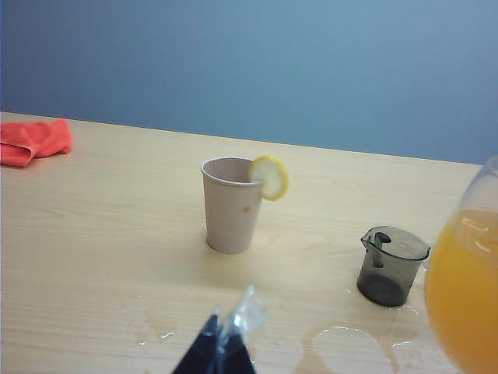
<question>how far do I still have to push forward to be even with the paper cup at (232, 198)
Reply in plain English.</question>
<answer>Ignoring sideways offset, the paper cup at (232, 198) is ahead of the fingertips along the tool axis by 0.248 m.</answer>
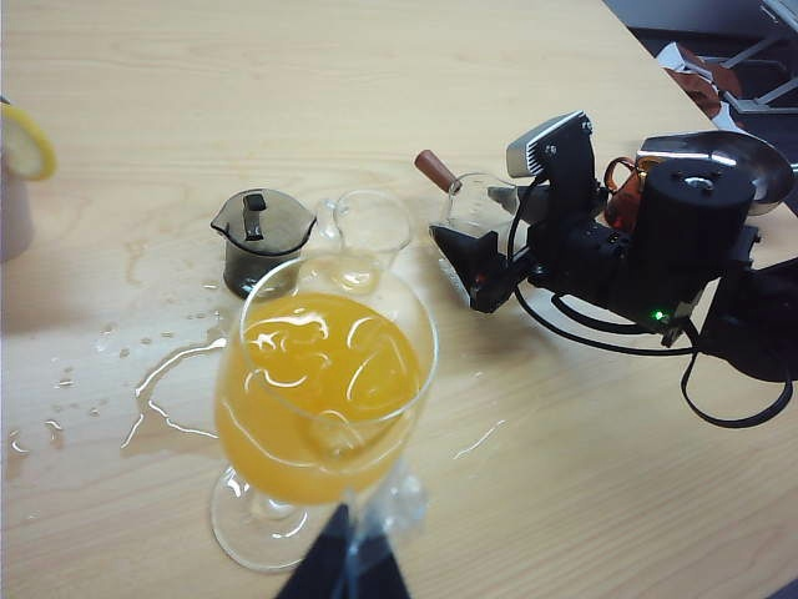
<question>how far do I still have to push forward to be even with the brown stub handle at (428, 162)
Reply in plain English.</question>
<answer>Ignoring sideways offset, the brown stub handle at (428, 162) is ahead of the fingertips along the tool axis by 0.430 m.</answer>
